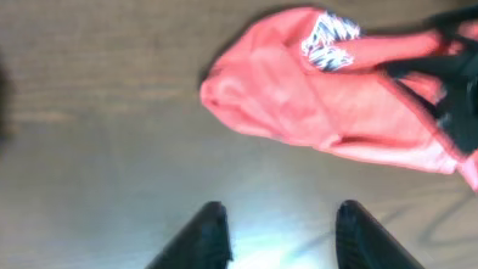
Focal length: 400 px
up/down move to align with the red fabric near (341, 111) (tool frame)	down by 0.18 metres
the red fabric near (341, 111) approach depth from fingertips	0.35 metres
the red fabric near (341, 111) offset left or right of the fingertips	right by 0.07 metres
